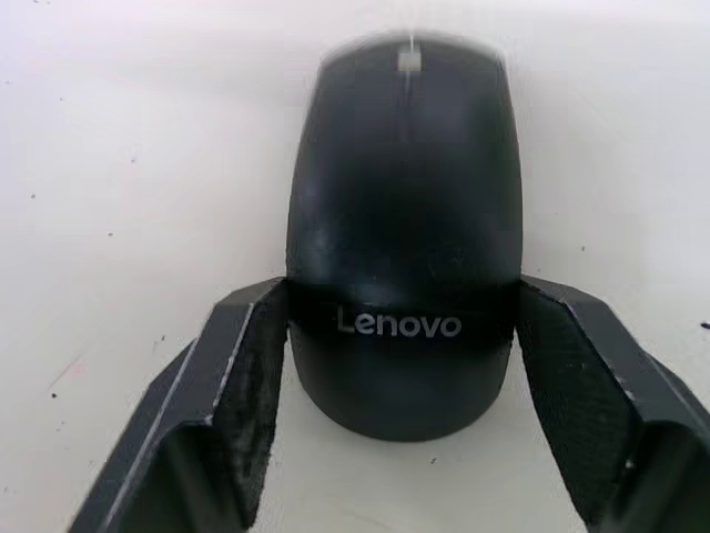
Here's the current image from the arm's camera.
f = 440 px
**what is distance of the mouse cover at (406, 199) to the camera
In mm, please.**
93mm

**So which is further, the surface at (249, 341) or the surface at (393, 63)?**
the surface at (393, 63)

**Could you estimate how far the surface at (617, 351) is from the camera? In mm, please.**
64mm

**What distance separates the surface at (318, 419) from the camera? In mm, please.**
100mm

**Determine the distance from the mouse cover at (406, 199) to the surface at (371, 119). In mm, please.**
23mm

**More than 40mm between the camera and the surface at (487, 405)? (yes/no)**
yes

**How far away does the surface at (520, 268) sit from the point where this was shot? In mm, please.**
101mm

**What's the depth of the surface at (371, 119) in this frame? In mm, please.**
102mm

